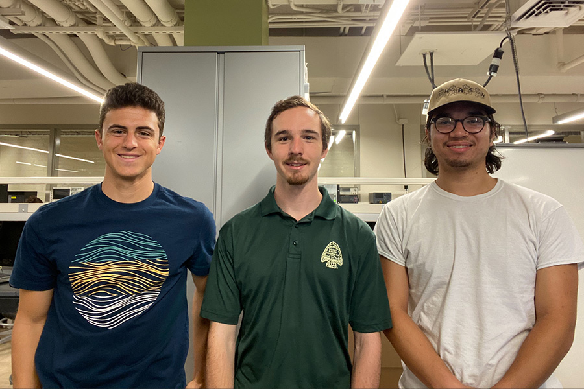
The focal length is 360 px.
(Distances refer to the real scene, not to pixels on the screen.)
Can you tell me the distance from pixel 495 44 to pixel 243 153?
234 cm

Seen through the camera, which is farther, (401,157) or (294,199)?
(401,157)

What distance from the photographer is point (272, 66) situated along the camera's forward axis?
203cm

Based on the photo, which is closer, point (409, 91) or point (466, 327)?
point (466, 327)

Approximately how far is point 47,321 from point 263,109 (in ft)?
4.55

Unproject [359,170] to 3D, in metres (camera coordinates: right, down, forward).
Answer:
(1.25, -0.45, 6.53)

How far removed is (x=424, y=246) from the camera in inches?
49.1

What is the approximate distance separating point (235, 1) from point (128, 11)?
7.43 ft

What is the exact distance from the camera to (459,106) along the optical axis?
130cm

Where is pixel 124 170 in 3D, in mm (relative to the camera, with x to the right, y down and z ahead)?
(-582, -82, 1233)

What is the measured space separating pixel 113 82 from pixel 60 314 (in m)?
4.73

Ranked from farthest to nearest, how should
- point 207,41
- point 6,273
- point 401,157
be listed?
point 401,157 → point 6,273 → point 207,41

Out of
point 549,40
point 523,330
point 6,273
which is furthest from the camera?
point 549,40

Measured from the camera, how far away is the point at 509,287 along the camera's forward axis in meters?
1.16

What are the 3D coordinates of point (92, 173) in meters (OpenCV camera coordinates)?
(-3.78, -0.40, 6.74)

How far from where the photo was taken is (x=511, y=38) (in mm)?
2486

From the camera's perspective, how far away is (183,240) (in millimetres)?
1281

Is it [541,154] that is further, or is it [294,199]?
[541,154]

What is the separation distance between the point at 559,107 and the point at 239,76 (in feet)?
22.8

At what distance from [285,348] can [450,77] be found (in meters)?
4.85

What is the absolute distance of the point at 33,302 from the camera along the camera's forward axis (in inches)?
47.9

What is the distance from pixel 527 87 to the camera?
520 cm

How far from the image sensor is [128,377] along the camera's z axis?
1162 millimetres
